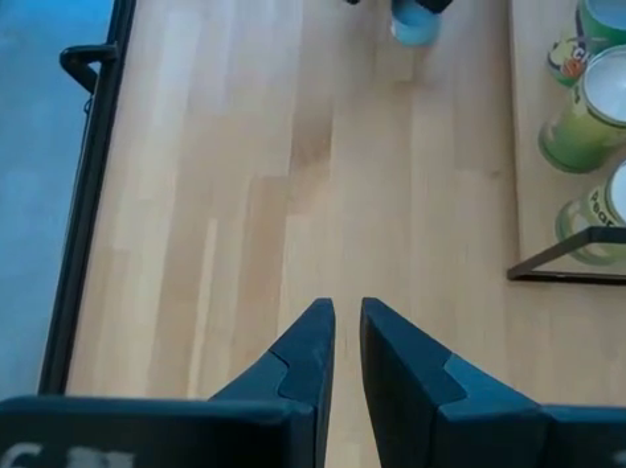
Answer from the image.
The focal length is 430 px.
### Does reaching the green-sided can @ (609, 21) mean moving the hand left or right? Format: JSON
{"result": "right"}

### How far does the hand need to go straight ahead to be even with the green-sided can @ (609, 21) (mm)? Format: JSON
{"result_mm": 304}

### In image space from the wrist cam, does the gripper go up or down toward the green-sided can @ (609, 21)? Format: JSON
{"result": "up"}

